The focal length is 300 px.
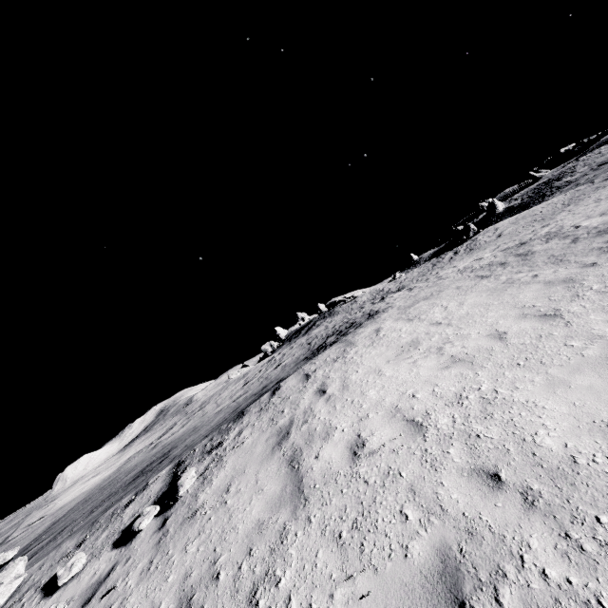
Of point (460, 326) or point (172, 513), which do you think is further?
point (460, 326)

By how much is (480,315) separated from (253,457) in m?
6.76

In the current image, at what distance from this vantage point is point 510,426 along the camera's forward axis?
13.6 ft

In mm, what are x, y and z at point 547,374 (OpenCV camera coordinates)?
(3826, 1111, 4773)

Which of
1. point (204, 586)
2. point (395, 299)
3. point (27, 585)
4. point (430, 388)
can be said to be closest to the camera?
point (204, 586)

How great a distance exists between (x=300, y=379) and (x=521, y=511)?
20.3 ft

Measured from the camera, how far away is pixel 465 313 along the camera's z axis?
8.81 meters

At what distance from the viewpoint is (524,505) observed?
3150mm

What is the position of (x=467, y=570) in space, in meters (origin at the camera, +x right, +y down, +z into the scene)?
(1.56, 2.53, 2.89)

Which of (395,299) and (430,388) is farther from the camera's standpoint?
(395,299)

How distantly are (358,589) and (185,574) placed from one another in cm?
284

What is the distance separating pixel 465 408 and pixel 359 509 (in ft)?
7.53

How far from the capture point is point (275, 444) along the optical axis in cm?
642

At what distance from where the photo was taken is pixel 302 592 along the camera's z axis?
3.43 m

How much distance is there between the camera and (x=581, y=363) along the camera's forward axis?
466cm

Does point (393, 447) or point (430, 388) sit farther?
point (430, 388)

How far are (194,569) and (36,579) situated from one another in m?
4.65

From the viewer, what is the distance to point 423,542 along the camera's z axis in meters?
3.30

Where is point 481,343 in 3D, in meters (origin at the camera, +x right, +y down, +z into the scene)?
(3.92, 0.87, 6.73)

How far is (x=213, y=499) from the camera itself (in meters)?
5.77

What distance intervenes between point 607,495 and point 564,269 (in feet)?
26.2

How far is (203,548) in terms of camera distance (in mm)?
4758

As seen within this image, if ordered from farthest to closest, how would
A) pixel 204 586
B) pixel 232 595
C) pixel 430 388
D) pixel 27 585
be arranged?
pixel 27 585, pixel 430 388, pixel 204 586, pixel 232 595
